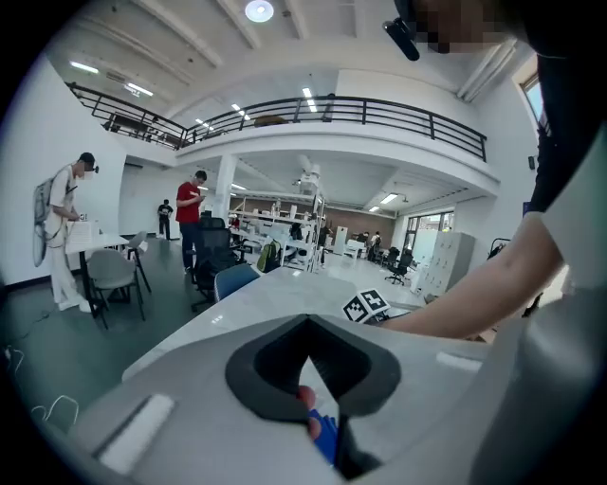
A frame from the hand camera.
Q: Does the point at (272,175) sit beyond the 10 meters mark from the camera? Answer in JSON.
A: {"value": false}
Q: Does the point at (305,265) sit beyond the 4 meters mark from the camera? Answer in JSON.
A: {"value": false}
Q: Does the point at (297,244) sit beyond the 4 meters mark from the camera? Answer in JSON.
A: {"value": false}
